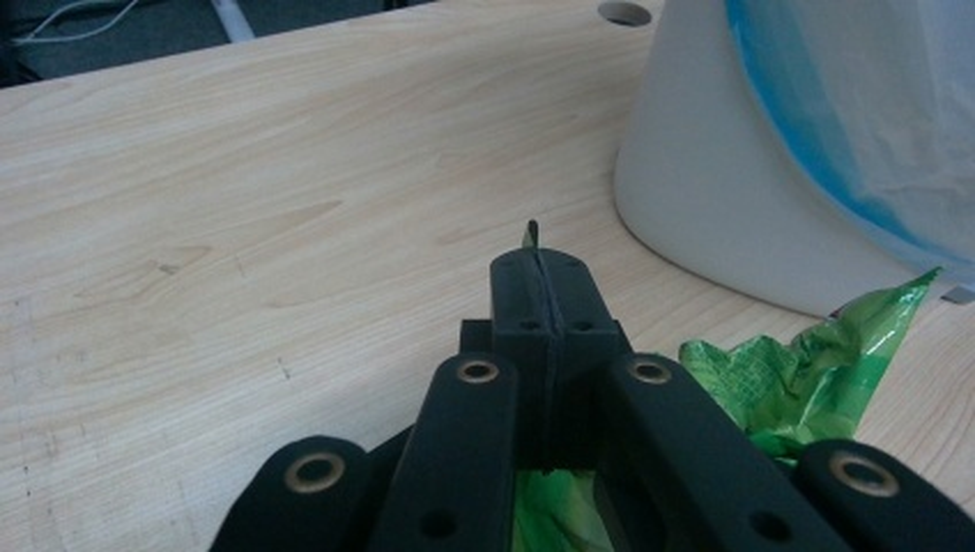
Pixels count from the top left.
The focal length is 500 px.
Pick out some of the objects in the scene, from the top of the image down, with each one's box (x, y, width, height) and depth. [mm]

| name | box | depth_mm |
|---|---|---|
| clear plastic bag | [727, 0, 248, 283] | 160 |
| white trash bin | [614, 0, 310, 315] | 227 |

